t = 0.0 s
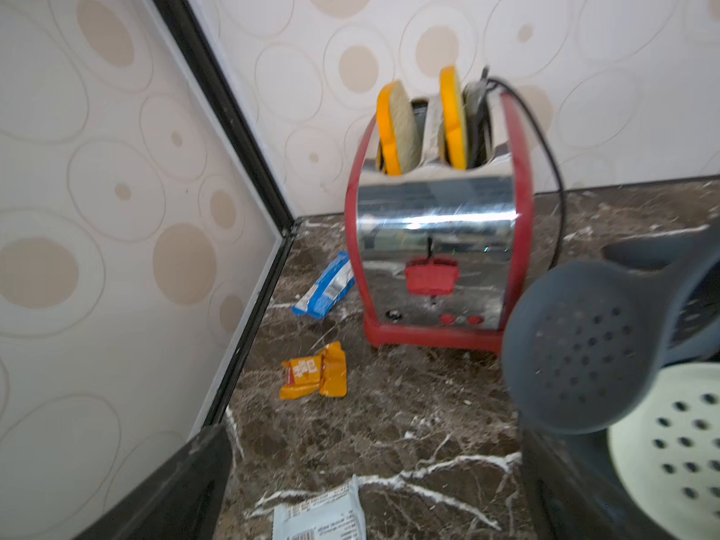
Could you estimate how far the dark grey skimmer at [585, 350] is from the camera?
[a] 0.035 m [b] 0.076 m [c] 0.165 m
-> c
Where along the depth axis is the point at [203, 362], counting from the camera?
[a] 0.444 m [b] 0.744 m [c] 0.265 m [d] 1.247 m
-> a
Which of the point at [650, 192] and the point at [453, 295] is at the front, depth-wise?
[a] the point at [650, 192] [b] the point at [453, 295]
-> b
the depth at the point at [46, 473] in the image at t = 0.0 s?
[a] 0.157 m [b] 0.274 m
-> b
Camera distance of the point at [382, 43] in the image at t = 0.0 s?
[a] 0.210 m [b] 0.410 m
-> b
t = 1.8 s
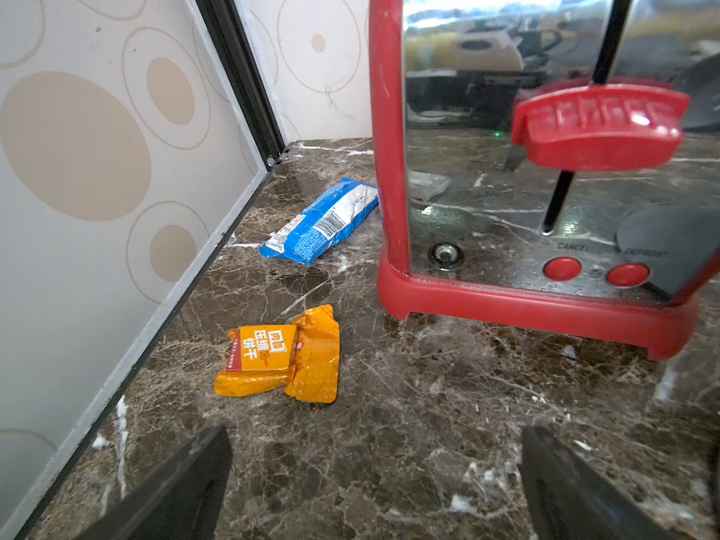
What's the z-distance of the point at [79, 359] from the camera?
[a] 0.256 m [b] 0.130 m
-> a
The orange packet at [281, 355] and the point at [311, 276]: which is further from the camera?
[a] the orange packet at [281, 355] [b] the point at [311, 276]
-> b
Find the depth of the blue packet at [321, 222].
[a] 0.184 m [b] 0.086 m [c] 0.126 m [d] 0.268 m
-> d
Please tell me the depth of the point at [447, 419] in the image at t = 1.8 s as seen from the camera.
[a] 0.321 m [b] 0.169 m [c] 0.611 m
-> b
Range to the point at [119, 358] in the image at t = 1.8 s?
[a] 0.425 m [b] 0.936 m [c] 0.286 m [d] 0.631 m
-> c
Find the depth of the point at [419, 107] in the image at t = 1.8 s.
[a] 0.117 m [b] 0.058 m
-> a
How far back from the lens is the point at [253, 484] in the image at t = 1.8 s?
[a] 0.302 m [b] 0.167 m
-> b
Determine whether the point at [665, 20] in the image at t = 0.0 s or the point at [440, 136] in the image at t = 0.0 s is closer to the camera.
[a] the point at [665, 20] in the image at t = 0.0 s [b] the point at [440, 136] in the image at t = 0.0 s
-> b
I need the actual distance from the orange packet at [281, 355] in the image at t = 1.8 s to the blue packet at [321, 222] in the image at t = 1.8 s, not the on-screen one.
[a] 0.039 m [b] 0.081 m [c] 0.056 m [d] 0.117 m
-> d
